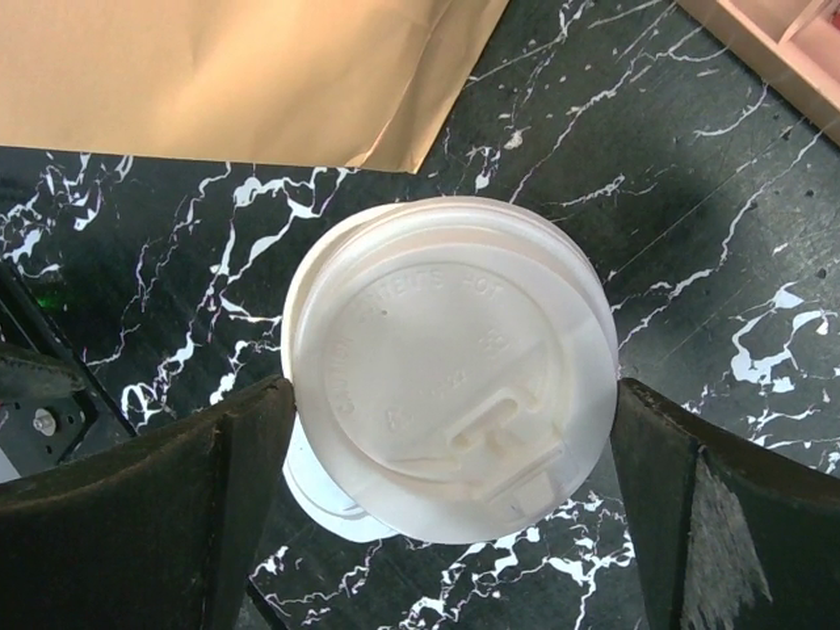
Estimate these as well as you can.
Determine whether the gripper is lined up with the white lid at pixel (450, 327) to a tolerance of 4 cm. yep
